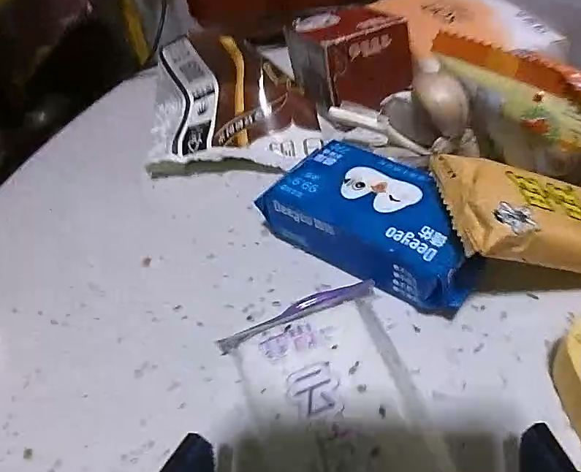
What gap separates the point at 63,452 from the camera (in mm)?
137

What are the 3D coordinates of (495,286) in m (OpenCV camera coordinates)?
(0.074, 0.017, 0.149)

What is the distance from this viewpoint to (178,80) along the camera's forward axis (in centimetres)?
23.6

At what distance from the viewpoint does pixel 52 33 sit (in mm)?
522

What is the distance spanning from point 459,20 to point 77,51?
26.30 inches

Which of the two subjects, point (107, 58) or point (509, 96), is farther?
point (107, 58)

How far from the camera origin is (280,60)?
0.33 meters

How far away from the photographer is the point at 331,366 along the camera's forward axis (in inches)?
5.55

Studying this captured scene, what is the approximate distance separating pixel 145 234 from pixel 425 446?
15.8 cm

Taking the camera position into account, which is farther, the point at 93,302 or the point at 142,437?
the point at 93,302

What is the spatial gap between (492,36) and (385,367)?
18.5 centimetres

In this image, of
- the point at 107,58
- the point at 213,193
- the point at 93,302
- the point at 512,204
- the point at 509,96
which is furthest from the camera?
the point at 107,58

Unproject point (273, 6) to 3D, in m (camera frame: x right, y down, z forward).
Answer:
(-0.019, -0.179, 0.316)

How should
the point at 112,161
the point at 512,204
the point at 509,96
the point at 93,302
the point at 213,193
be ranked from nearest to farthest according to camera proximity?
1. the point at 512,204
2. the point at 509,96
3. the point at 93,302
4. the point at 213,193
5. the point at 112,161

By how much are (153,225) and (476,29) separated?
7.73 inches

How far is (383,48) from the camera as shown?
0.21 metres

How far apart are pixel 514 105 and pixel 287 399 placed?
131mm

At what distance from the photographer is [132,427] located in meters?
0.14

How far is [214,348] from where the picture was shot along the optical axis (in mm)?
155

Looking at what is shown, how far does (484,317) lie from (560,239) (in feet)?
0.13

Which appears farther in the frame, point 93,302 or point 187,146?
point 187,146

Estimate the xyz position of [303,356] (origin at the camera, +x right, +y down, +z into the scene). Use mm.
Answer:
(4, 40, 146)

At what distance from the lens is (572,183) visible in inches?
5.76
